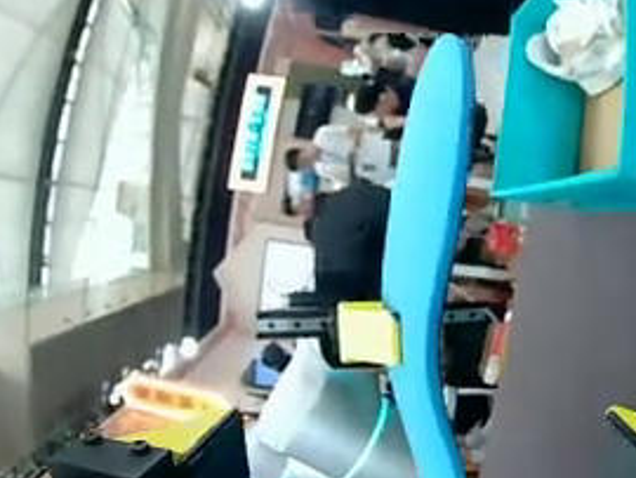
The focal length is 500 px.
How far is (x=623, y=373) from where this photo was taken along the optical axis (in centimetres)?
49.5

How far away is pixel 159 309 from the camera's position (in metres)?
6.734

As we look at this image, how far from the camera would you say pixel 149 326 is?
21.596 feet

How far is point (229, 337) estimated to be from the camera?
7.088 metres

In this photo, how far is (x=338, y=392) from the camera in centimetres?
43.5

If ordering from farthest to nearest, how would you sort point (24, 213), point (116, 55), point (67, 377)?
point (116, 55) > point (67, 377) > point (24, 213)

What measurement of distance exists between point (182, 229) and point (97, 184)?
159.0cm

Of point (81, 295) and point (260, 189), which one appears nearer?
point (81, 295)

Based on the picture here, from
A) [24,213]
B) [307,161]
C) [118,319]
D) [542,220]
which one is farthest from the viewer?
[118,319]

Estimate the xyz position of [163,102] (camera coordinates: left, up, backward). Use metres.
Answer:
(2.074, 1.742, -6.134)

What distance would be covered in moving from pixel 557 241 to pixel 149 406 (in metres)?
5.204

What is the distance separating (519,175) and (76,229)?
5819 millimetres

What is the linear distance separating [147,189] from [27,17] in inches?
113.59

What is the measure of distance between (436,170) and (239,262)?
6.984 metres

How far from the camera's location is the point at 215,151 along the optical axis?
6.859 m

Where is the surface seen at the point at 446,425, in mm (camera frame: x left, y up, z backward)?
(-44, -68, -168)

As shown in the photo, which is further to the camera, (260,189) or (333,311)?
(260,189)

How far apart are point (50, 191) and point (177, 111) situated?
2.116m

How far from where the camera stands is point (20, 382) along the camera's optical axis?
14.606 ft

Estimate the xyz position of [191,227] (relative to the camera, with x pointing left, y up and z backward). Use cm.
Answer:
(184.4, 16.6, -707.8)

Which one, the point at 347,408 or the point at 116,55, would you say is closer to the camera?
the point at 347,408

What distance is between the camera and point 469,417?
2.906 meters

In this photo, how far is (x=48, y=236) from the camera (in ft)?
16.603
